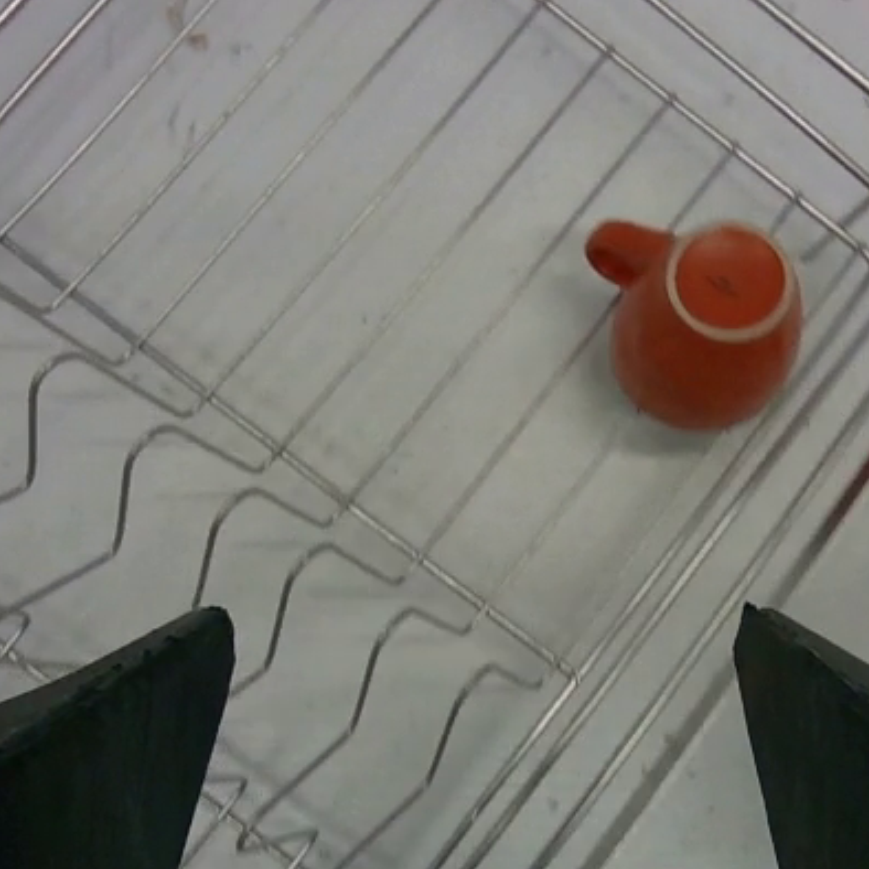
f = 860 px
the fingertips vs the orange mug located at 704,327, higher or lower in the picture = lower
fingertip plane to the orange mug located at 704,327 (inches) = 5.2
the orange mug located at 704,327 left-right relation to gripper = right
